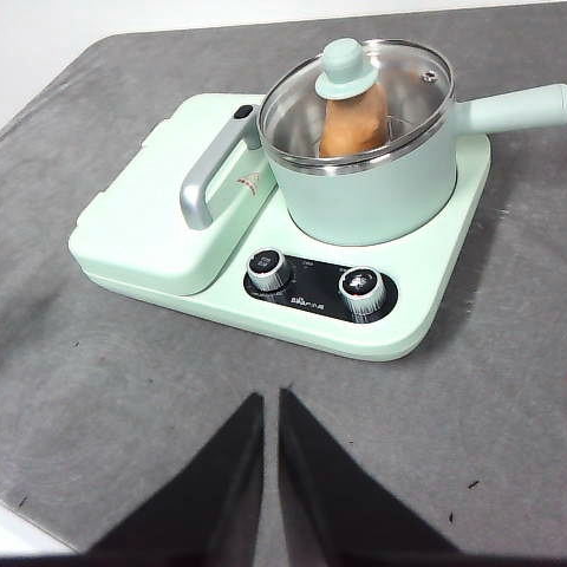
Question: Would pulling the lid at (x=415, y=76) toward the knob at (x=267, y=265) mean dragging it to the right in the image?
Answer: no

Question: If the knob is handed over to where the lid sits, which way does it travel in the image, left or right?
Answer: right

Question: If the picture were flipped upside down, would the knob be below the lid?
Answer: no

